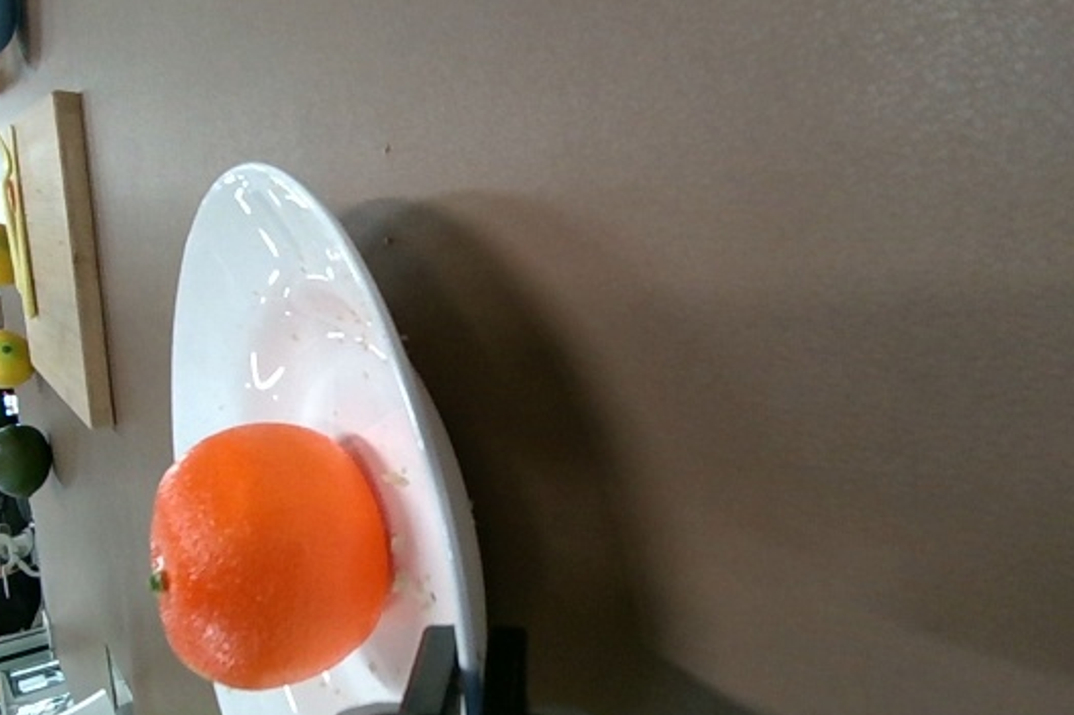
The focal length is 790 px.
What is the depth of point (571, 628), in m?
0.18
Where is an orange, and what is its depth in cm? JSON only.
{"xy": [272, 557], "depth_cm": 18.8}
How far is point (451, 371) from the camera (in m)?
0.21
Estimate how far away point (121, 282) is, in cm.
51.0
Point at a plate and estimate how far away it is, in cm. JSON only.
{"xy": [272, 304], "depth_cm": 23.5}
